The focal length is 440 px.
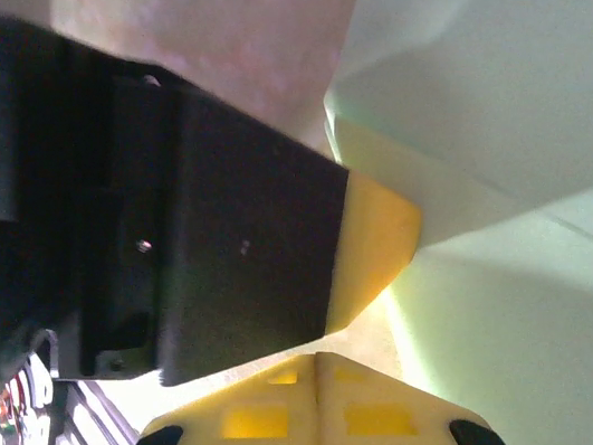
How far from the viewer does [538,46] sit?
0.306ft

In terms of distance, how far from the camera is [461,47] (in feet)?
0.34

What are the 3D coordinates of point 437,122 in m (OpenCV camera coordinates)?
(0.037, -0.026, 0.111)

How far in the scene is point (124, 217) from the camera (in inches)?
3.21

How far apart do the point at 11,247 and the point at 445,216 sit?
0.307 feet

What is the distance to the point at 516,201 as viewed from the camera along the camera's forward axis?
0.329 feet

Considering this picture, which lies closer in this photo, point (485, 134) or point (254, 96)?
point (485, 134)

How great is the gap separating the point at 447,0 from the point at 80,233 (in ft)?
0.33

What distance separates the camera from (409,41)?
0.11 meters

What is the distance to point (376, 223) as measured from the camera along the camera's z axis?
0.09 m

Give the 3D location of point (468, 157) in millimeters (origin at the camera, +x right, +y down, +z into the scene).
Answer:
(43, -16, 106)

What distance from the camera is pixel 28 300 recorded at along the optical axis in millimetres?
69

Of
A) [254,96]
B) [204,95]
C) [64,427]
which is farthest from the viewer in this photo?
[64,427]

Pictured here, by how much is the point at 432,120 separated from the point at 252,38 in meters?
0.07

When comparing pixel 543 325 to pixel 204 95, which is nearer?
pixel 204 95

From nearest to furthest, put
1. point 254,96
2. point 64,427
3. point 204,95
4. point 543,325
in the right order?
point 204,95 < point 543,325 < point 254,96 < point 64,427

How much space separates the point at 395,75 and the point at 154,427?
100mm

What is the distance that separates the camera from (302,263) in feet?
0.28

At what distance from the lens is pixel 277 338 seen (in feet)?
0.29

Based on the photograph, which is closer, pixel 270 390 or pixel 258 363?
pixel 270 390

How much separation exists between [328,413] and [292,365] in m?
0.02

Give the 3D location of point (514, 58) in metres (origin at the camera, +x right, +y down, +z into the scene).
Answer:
(0.050, -0.038, 0.097)

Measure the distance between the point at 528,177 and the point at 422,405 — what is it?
5.9 centimetres
